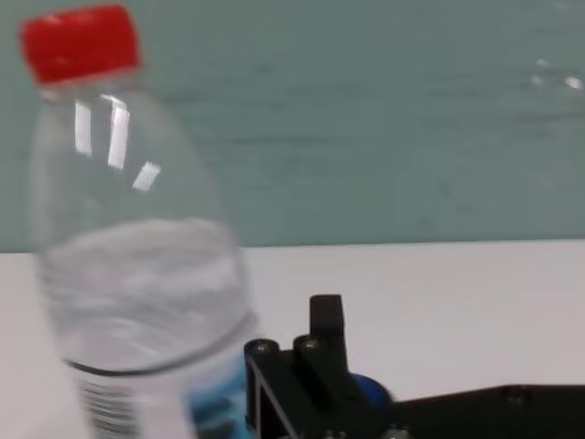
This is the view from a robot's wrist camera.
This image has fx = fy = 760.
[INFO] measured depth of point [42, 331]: 24.2 in
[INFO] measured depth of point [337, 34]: 24.8 in
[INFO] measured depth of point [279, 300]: 23.7 in
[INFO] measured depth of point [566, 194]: 24.1 in
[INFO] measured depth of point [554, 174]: 24.1 in
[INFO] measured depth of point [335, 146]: 26.1 in
